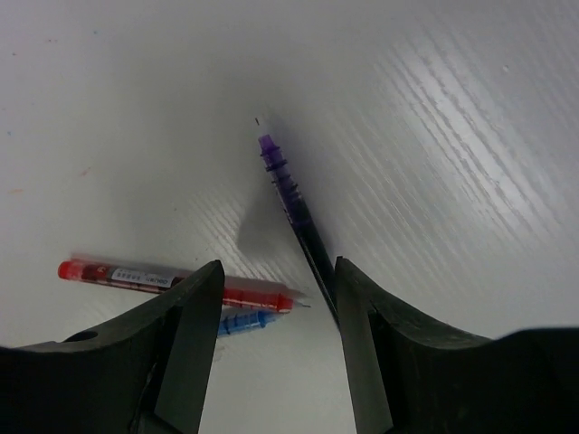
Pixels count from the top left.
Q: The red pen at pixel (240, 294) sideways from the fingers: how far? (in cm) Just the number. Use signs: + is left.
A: +1.9
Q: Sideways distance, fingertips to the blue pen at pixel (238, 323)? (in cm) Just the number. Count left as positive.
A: +2.1
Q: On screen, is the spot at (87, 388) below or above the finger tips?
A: below
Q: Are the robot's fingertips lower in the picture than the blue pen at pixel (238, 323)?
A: no
